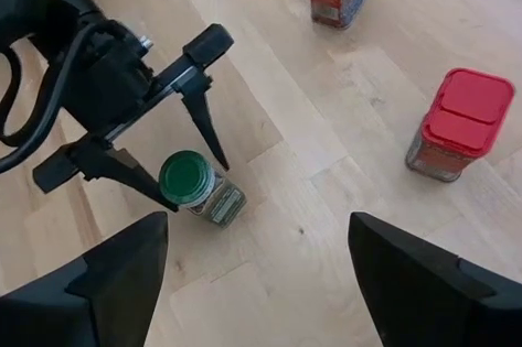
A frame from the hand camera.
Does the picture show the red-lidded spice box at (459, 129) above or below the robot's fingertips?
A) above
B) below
A
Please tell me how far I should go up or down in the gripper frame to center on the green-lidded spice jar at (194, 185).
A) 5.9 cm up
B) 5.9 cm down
B
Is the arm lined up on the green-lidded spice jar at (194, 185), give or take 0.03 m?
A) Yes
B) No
B
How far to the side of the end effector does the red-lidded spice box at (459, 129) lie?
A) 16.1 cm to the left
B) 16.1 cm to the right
B
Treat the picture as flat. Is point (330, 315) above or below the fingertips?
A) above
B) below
B
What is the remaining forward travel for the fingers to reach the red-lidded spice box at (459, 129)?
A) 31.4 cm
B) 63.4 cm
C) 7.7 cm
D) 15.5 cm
D
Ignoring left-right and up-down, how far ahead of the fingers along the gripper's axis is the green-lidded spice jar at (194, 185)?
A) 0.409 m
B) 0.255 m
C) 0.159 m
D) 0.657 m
C
